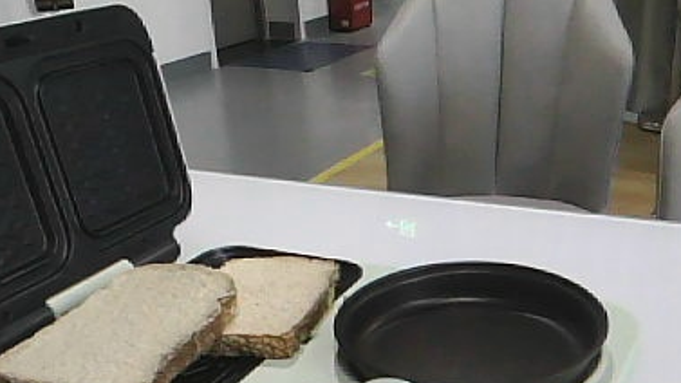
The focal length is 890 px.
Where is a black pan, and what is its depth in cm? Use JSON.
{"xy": [492, 336], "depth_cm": 56.1}
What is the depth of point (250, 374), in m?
0.522
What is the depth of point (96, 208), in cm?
62.2
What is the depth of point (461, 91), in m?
1.782
